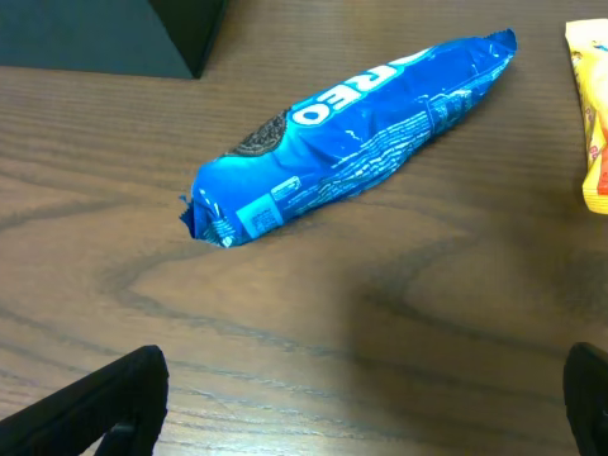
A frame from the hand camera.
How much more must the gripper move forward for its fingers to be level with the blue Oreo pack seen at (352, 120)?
12.6 cm.
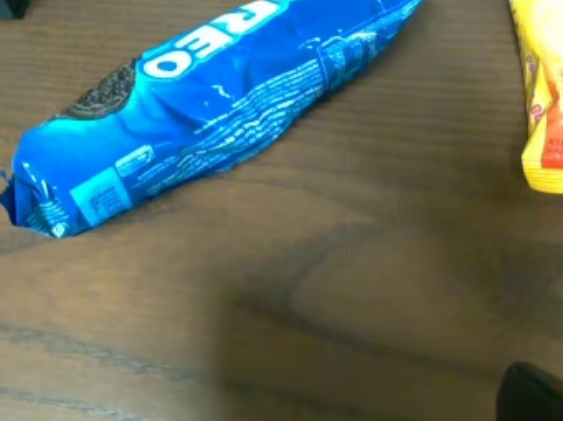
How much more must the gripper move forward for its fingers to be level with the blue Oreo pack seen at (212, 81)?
12.4 cm.
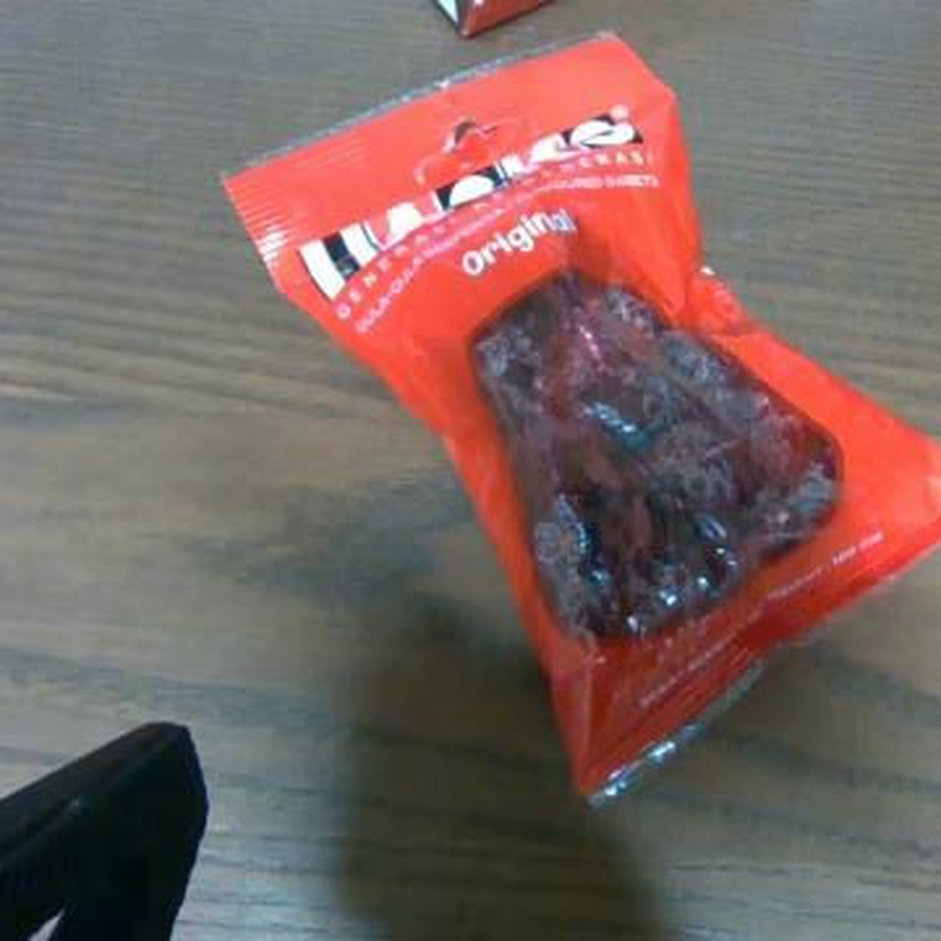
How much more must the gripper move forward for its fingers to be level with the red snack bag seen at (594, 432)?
9.4 cm.
